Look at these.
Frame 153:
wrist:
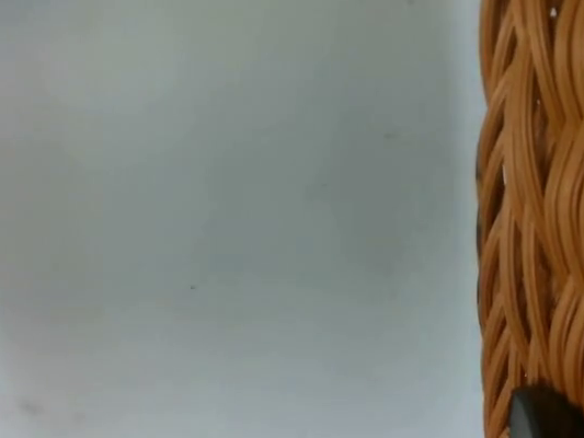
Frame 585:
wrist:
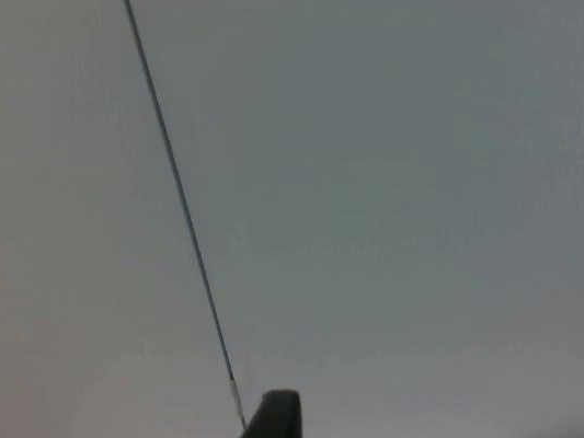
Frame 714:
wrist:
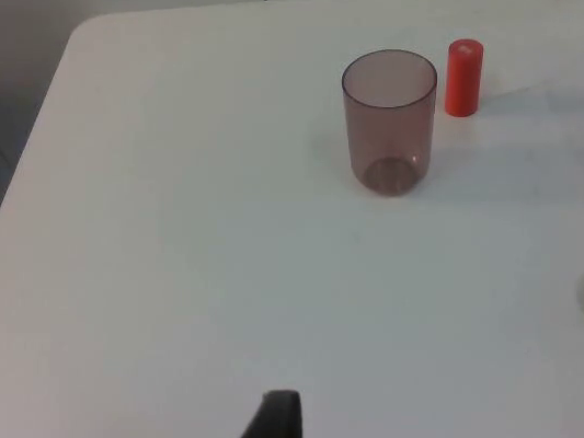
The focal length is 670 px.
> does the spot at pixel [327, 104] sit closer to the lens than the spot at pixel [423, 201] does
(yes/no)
no
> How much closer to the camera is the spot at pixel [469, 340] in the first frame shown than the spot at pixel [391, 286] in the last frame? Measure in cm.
13.5 centimetres
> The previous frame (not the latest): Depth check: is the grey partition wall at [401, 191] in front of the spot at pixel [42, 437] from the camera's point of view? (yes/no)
yes
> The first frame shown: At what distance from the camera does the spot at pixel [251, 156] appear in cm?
28.3 centimetres
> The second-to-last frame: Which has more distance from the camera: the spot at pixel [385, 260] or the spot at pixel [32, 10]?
the spot at pixel [385, 260]
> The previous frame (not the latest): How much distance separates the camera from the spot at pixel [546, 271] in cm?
58.1 centimetres
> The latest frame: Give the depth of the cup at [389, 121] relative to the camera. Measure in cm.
48.2 centimetres
